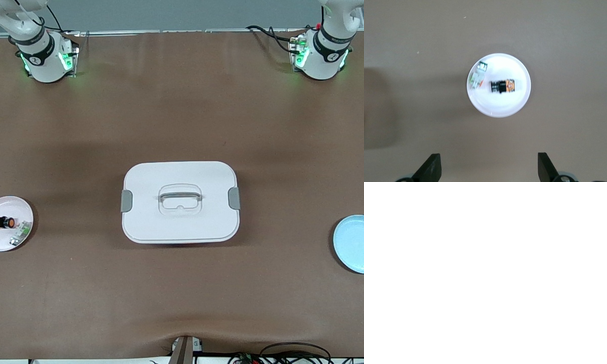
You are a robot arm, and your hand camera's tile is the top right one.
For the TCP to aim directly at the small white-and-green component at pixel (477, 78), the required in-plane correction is 2.0 inches left and 2.9 inches up.
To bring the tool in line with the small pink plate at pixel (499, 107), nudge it right.
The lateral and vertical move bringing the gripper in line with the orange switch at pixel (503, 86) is 0.9 inches right and 2.1 inches up.
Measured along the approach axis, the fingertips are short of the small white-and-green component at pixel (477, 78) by 11.9 inches.
